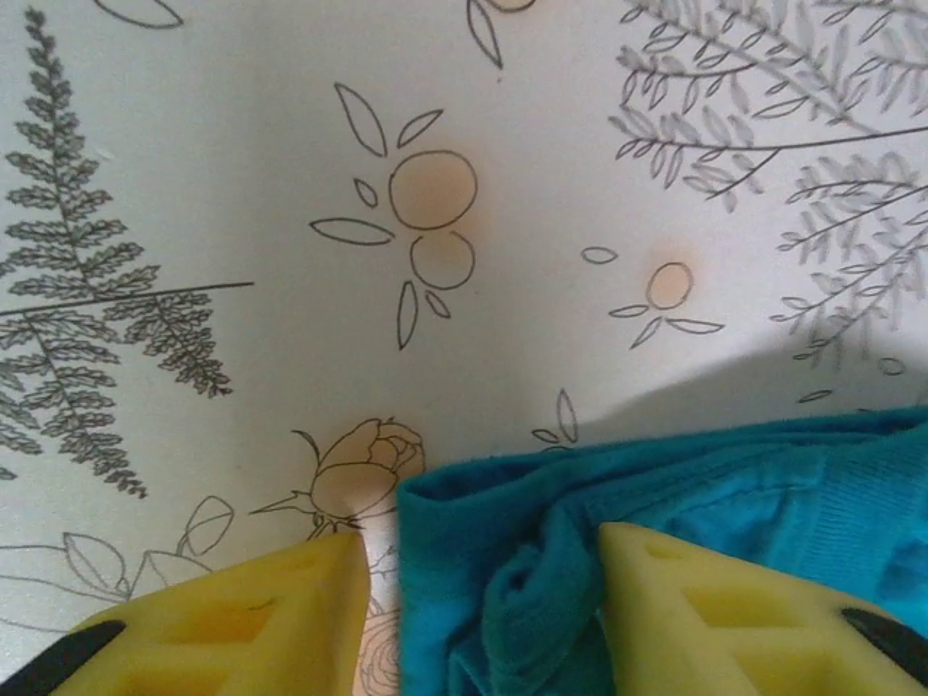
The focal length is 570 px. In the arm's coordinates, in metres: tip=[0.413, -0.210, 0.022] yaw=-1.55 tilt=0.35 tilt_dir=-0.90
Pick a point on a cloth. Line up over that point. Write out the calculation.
Cloth: pixel (817, 499)
Spot straight below the gripper: (479, 555)
Error right in the image ≈ 0.061 m
Error up in the image ≈ 0.004 m
Image right, in the arm's axes = (cos(yaw), sin(yaw)) = (cos(-1.55), sin(-1.55)) = (0.021, -1.000)
Image up, in the arm's axes = (-sin(yaw), cos(yaw)) = (1.000, 0.021)
Move = error right * image right + error up * image up = 0.061 * (0.021, -1.000) + 0.004 * (1.000, 0.021) = (0.005, -0.061) m
Target = tip + move = (0.413, -0.210) + (0.005, -0.061) = (0.418, -0.271) m
Length of the move = sqrt(0.005^2 + (-0.061)^2) = 0.061 m
Lined up before the move (within 0.02 m)? 0.061 >= 0.02, so no
